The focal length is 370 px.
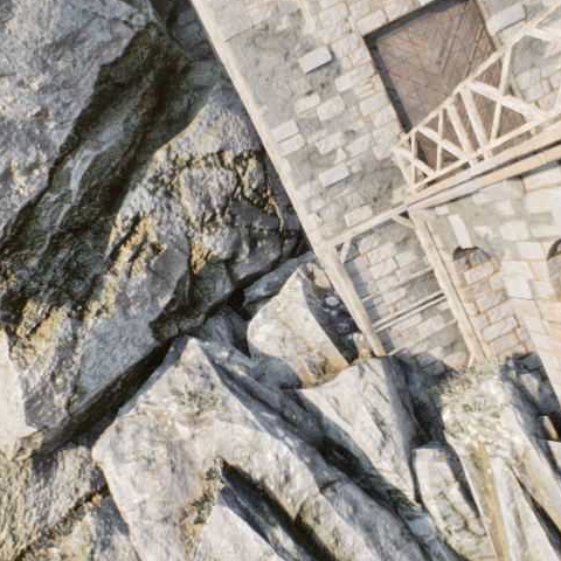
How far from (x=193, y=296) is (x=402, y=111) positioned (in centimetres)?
725

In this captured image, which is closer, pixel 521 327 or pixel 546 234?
pixel 546 234

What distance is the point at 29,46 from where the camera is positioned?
370 inches

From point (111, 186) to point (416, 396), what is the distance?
953cm

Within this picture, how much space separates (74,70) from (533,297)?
11.5 metres

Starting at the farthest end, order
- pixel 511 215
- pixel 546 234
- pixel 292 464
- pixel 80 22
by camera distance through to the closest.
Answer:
pixel 80 22, pixel 292 464, pixel 511 215, pixel 546 234

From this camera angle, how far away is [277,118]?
30.6ft

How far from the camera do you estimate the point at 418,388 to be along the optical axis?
30.8ft

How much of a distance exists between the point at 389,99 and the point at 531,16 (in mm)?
3819

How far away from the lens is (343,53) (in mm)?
9320

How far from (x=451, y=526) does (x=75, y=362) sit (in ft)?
29.6

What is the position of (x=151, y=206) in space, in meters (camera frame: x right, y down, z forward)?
(-3.39, -1.92, 9.90)

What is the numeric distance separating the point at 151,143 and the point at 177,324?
203 inches

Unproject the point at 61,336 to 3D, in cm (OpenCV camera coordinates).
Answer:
(-517, 133, 871)

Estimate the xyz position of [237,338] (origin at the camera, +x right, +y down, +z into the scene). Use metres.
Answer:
(-1.24, 1.70, 10.71)

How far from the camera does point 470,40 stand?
9.61 m

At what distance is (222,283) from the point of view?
10.5 metres

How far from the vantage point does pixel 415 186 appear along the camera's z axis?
8.45 metres

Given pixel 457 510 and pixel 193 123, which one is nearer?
pixel 457 510

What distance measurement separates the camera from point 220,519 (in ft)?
23.4

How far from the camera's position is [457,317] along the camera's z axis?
9485mm

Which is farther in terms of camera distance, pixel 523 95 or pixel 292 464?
pixel 523 95

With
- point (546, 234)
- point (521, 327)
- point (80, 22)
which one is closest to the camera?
point (546, 234)
